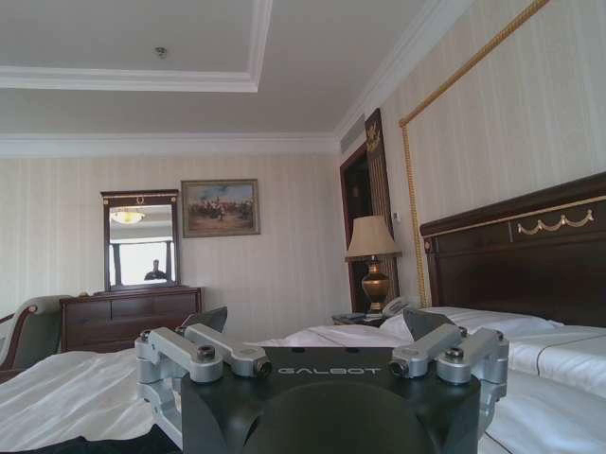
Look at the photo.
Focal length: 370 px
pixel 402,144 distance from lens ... 2.71 metres
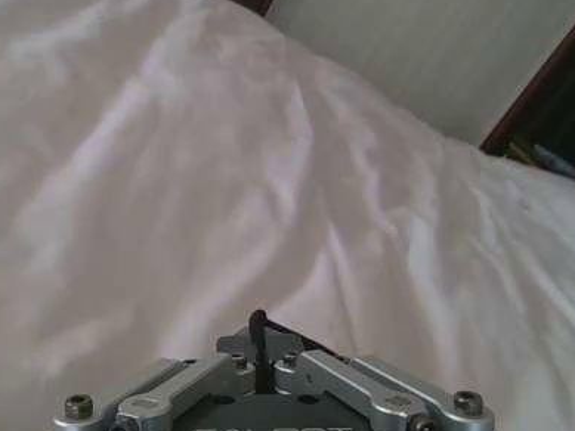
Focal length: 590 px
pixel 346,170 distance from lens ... 0.69 metres
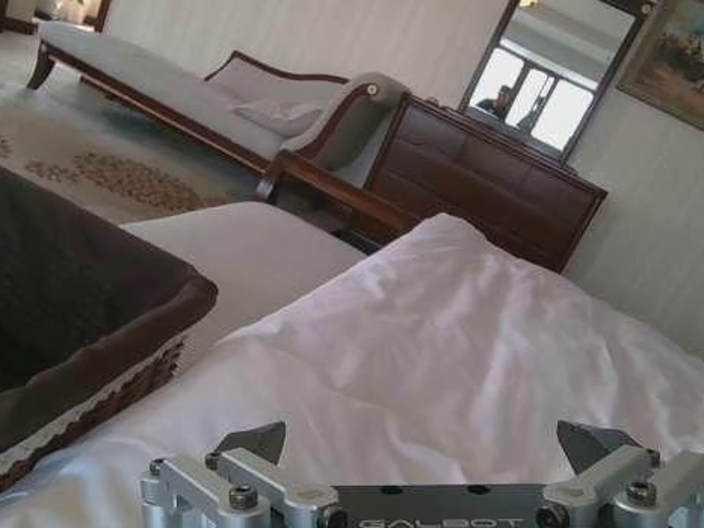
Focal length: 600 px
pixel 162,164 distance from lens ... 3.06 metres
